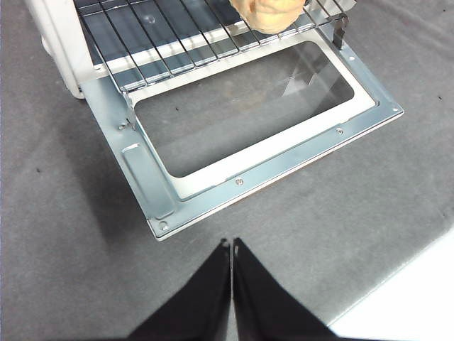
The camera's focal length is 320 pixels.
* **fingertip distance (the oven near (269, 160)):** 180 mm
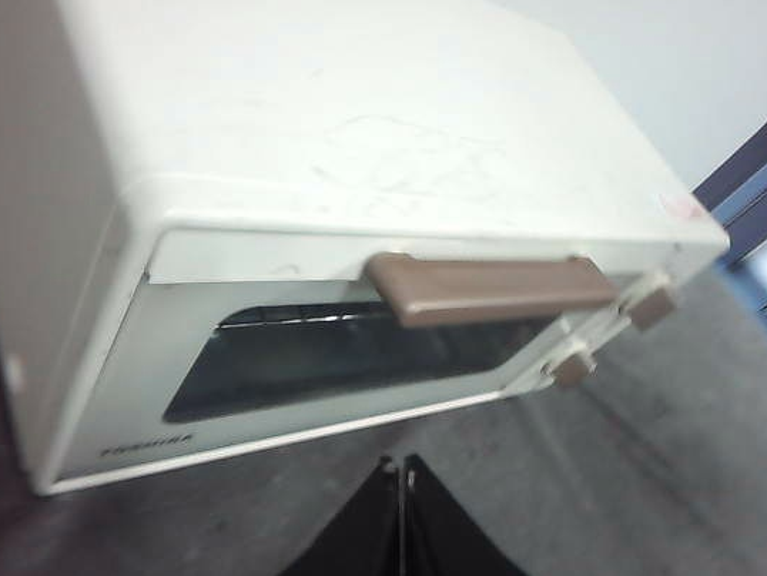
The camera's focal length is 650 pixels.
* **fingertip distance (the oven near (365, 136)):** 152 mm
